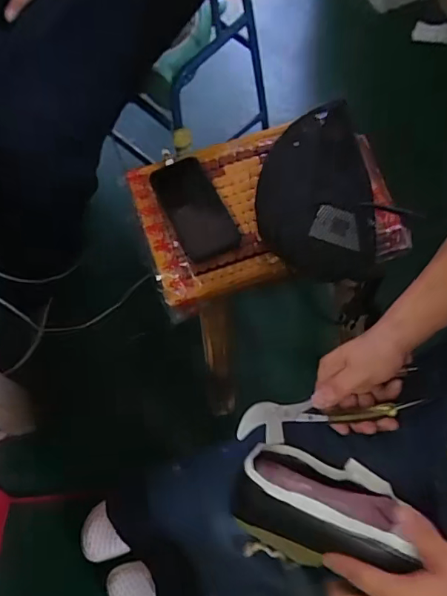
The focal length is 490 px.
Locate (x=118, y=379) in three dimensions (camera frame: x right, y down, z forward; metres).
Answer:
(-0.226, 0.182, 1.063)

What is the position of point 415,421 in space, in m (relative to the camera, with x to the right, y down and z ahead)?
(0.197, 0.127, 0.478)

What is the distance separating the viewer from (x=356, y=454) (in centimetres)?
47.4

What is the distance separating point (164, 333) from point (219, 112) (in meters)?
0.589

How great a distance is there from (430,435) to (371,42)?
1.233 meters

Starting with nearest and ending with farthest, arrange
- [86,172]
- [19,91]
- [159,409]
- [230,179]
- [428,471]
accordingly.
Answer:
1. [428,471]
2. [230,179]
3. [19,91]
4. [159,409]
5. [86,172]

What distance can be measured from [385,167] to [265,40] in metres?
0.459

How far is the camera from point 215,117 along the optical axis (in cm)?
132.8

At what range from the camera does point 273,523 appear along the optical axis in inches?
17.44

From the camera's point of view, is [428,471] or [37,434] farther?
[37,434]

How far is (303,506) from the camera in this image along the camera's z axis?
0.418m

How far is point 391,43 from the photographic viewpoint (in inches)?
54.51

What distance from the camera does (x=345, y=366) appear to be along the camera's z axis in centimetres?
47.5

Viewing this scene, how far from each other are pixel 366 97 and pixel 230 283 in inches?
37.04

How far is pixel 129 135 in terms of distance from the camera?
3.858ft

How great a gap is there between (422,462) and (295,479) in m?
0.129

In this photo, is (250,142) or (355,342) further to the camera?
(250,142)

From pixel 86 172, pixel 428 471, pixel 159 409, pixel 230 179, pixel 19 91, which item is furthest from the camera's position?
pixel 86 172

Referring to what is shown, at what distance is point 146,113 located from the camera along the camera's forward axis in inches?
44.11

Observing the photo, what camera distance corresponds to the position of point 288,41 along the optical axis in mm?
1412

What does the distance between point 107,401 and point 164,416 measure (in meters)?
0.127

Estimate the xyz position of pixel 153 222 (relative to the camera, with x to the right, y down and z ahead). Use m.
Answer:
(-0.097, -0.100, 0.726)

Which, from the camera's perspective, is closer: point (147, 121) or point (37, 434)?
point (37, 434)
